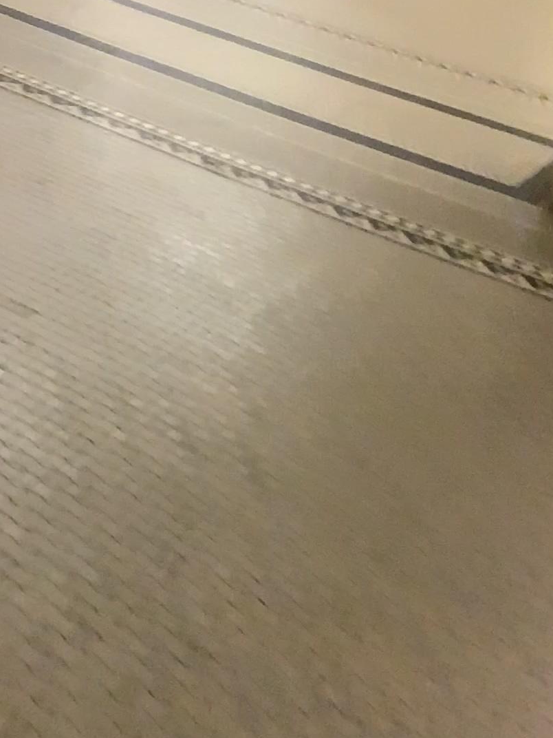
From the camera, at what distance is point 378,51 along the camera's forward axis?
4990 mm

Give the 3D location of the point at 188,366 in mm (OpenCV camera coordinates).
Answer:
(-191, -5, 2356)

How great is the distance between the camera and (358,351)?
2.57m

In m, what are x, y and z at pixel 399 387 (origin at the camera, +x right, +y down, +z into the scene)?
(0.27, 0.04, 2.47)

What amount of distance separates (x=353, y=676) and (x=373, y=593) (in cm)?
20

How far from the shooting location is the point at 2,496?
187 centimetres

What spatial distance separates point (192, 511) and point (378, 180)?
1917 mm

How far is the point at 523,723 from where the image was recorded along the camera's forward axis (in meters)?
1.67

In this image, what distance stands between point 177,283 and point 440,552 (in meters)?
1.03

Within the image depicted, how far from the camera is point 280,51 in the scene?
4.72m

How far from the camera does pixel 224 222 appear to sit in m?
3.06

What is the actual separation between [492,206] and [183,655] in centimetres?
233

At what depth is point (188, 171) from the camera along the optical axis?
3.35m

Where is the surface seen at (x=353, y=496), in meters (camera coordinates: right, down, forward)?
(0.14, 0.24, 2.08)

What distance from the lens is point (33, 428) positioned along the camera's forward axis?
2053 mm

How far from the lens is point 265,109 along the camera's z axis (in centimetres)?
400
